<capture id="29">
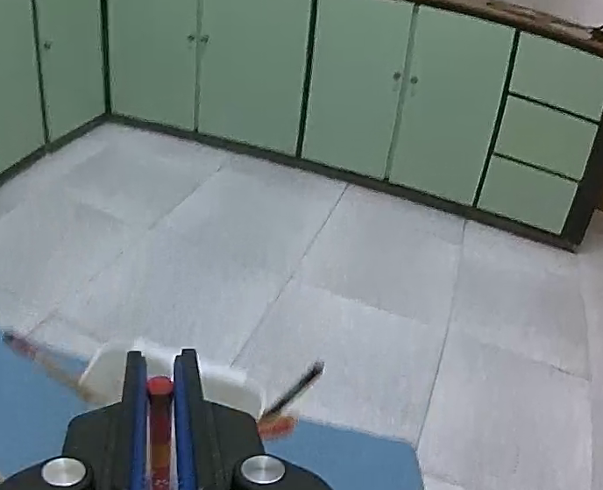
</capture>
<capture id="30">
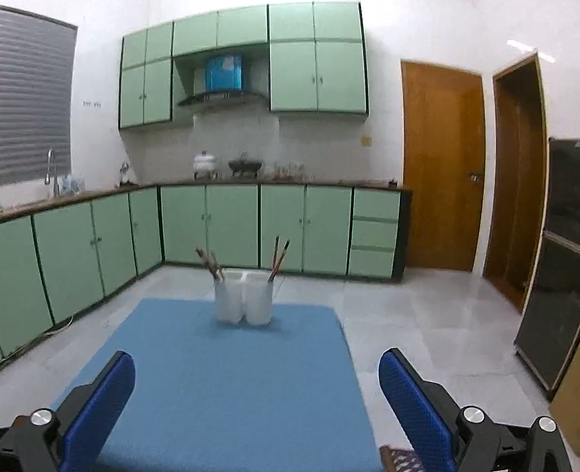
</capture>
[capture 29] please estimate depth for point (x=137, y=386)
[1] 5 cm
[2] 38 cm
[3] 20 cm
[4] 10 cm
[4] 10 cm
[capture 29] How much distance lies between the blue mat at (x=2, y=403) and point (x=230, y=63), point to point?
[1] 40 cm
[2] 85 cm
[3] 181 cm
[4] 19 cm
[3] 181 cm
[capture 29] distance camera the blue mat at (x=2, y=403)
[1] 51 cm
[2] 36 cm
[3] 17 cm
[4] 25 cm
[1] 51 cm
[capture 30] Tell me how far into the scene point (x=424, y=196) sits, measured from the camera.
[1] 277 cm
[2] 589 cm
[1] 277 cm
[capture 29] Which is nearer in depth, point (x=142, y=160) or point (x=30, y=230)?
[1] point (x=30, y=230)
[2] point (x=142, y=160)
[1] point (x=30, y=230)
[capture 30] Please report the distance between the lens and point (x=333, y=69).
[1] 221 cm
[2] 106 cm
[1] 221 cm
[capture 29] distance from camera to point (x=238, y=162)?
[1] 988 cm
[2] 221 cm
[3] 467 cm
[2] 221 cm
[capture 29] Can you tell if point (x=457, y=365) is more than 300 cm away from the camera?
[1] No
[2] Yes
[1] No
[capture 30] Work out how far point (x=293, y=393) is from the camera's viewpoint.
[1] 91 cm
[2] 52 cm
[2] 52 cm
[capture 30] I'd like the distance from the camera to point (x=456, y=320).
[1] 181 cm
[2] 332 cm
[1] 181 cm
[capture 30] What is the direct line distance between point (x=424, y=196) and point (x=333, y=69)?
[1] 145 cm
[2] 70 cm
[1] 145 cm
